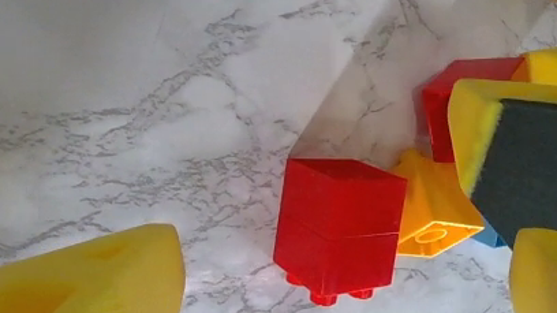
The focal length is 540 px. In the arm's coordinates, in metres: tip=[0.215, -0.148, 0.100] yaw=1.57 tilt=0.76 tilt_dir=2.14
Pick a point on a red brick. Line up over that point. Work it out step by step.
Red brick: at (340, 227)
Where the gripper would land: (167, 150)
Gap right in the picture ≈ 0.043 m
Gap up in the picture ≈ -0.025 m
Picture right, in the arm's axes = (cos(yaw), sin(yaw)) = (cos(1.57), sin(1.57)) = (0.001, 1.000)
Picture up, in the arm's axes = (-sin(yaw), cos(yaw)) = (-1.000, 0.001)
Move = gap right * picture right + gap up * picture up = 0.043 * (0.001, 1.000) + (-0.025) * (-1.000, 0.001) = (0.025, 0.043) m
Target = tip + move = (0.215, -0.148) + (0.025, 0.043) = (0.240, -0.105) m
Length of the move = sqrt(0.025^2 + 0.043^2) = 0.050 m
Lined up to begin with (within 0.02 m)? 0.050 >= 0.02, so no
